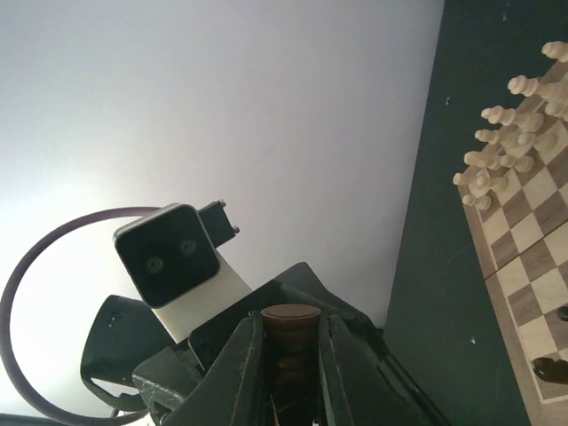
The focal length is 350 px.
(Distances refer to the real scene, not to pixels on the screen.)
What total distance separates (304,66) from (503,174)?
0.456 metres

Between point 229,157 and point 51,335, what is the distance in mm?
501

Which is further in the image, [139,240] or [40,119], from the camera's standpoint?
[40,119]

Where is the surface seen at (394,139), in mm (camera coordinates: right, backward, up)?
(234, -712, 153)

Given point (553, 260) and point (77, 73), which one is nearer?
point (553, 260)

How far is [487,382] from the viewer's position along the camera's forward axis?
0.373 metres

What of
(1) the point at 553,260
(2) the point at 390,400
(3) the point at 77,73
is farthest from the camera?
(3) the point at 77,73

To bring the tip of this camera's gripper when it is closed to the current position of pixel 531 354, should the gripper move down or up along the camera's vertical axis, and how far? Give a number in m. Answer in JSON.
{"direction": "down", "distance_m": 0.088}

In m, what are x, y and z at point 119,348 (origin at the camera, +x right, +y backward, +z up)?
(-0.104, -0.223, -0.087)

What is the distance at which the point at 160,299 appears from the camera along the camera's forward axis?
0.578 feet

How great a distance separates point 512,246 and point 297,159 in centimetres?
43.8

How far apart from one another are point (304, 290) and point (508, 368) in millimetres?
318

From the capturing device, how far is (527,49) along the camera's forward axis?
396 millimetres

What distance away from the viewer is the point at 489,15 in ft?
1.586

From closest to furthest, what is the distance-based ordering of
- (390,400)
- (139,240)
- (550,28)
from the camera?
1. (390,400)
2. (139,240)
3. (550,28)

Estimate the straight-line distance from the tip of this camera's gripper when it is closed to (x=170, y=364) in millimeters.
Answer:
81

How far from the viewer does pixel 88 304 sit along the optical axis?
2.233 ft

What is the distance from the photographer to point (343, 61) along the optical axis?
697 millimetres

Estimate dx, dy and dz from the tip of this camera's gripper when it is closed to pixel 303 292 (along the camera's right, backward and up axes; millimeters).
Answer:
(7, -57, -1)

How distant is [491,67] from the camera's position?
1.503 feet

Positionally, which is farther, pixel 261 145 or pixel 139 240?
pixel 261 145

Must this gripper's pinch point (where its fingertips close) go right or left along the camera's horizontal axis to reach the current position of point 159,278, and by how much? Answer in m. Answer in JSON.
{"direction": "left", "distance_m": 0.064}

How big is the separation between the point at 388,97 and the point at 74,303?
753 millimetres

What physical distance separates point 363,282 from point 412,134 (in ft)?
1.060

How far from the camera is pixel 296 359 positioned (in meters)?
0.083

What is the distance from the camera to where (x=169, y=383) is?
5.68 inches

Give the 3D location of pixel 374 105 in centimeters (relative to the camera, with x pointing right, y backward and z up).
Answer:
(19.3, -70.6, 22.2)
